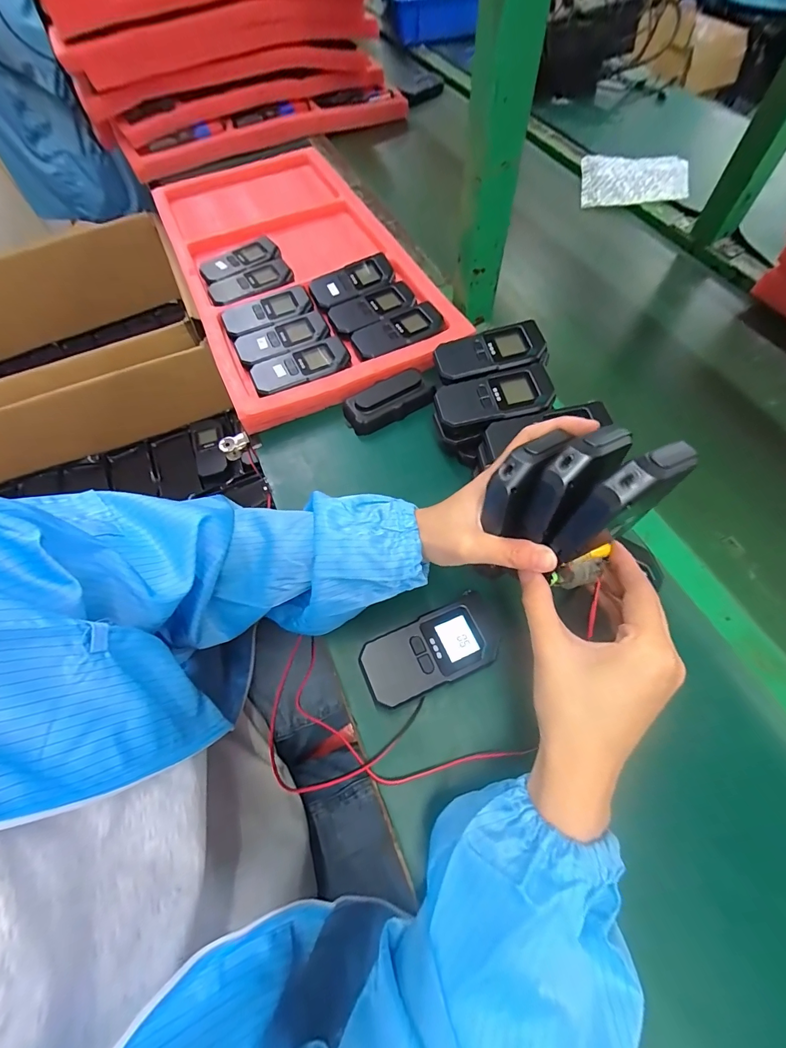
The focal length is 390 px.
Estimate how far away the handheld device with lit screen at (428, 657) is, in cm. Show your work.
Edges: (367, 684), (495, 620)
Real size ≈ 11.8 cm
Size in the image = √((495 − 367)² + (684 − 620)²) = 143 px
Depth = focal length × real size ÷ size in the image = 390 × 11.8 ÷ 143 = 32.2 cm
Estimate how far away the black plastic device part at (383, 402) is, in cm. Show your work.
Edges: (346, 420), (434, 380)
Real size ≈ 11.2 cm
Size in the image = √((434 − 346)² + (420 − 380)²) = 97 px
Depth = focal length × real size ÷ size in the image = 390 × 11.2 ÷ 97 = 45.0 cm
